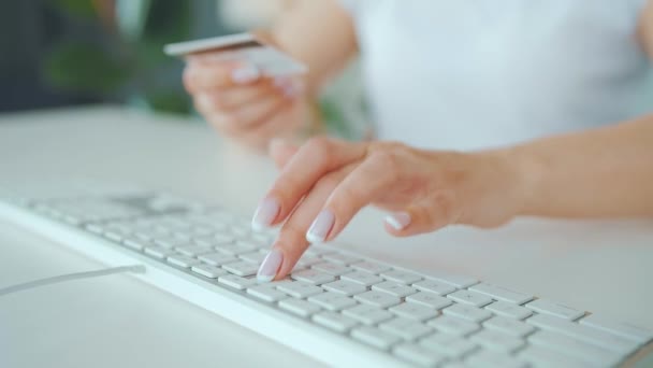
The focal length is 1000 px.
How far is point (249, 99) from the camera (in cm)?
65.5
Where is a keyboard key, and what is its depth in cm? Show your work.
Location: (583, 333)
Endpoints: (530, 317), (636, 348)
Apparent size = √((636 − 530)² + (348 − 317)²) = 110 px
Physical size ≈ 3.8 cm
Distance from the camera = focal length × physical size / apparent size = 1000 × 3.8 / 110 = 34.5 cm
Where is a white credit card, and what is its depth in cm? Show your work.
Location: (241, 53)
Endpoints: (165, 45), (307, 67)
Apparent size = √((307 − 165)² + (67 − 45)²) = 144 px
Physical size ≈ 8.0 cm
Distance from the camera = focal length × physical size / apparent size = 1000 × 8.0 / 144 = 55.6 cm
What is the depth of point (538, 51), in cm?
62.2
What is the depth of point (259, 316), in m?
0.363
